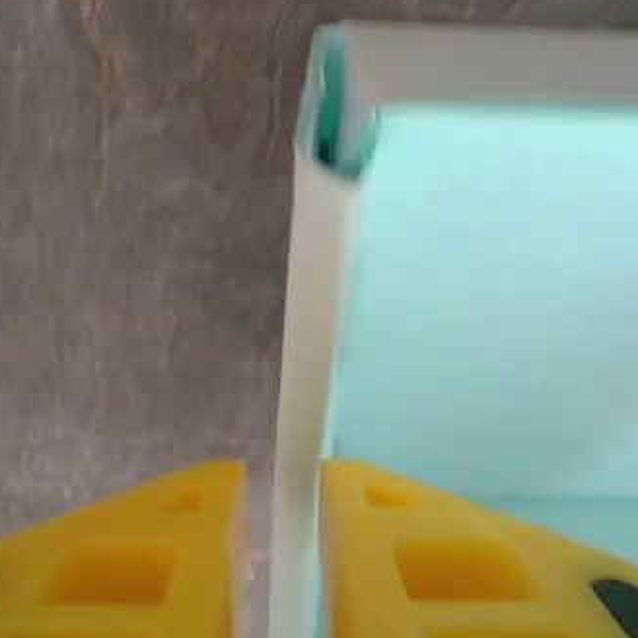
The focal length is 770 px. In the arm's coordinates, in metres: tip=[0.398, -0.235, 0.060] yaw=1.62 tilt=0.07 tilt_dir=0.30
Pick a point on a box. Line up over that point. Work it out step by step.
Box: pixel (594, 304)
Where the gripper would land: (281, 471)
Error right in the picture ≈ 0.054 m
Error up in the picture ≈ -0.005 m, after correcting for the viewing angle (in raw pixels, the point is above the landing spot)
Picture right, in the arm's axes = (cos(yaw), sin(yaw)) = (cos(1.62), sin(1.62)) = (-0.049, 0.999)
Picture up, in the arm's axes = (-sin(yaw), cos(yaw)) = (-0.999, -0.049)
Move = error right × picture right + error up × picture up = 0.054 × (-0.049, 0.999) + (-0.005) × (-0.999, -0.049) = (0.002, 0.054) m
New position = tip + move = (0.398, -0.235) + (0.002, 0.054) = (0.400, -0.181) m
Length of the move = √(0.002² + 0.054²) = 0.054 m
Lined up to begin with (within 0.02 m)? 0.054 ≥ 0.02, so no
